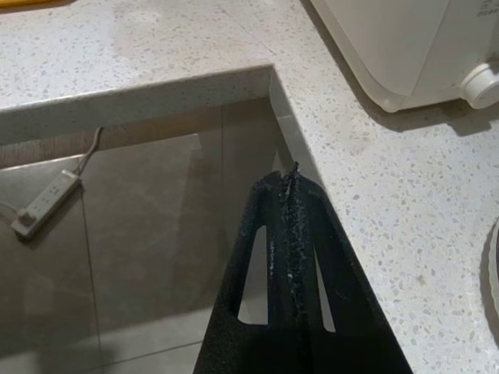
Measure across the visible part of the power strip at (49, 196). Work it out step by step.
Real size ≈ 21.9 cm
Edges: (17, 234), (72, 172)
Size in the image = √((72 − 17)² + (234 − 172)²) = 83 px
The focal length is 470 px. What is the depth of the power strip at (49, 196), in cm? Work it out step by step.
Distance from the camera = focal length × real size / size in the image = 470 × 21.9 / 83 = 124.0 cm
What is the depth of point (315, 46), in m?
0.38
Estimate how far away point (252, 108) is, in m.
0.42
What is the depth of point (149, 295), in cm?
115.8
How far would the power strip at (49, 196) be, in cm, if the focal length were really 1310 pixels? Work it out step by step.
Distance from the camera = focal length × real size / size in the image = 1310 × 21.9 / 83 = 345.7 cm
